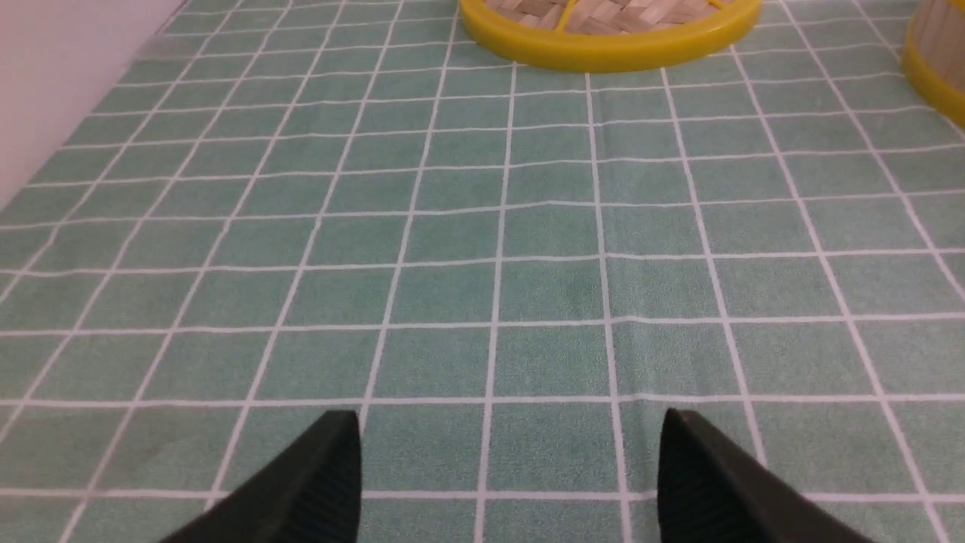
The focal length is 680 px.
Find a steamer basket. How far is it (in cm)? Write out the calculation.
Position in the image: (598, 36)
Opposite edges: (471, 36), (742, 36)
Apparent size = 742 - 471 = 271 px
Real size ≈ 18.6 cm
Distance = focal length × real size / apparent size = 680 × 18.6 / 271 = 46.7 cm
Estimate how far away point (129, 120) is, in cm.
47.0
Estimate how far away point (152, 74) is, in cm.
51.8
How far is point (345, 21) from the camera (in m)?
0.551
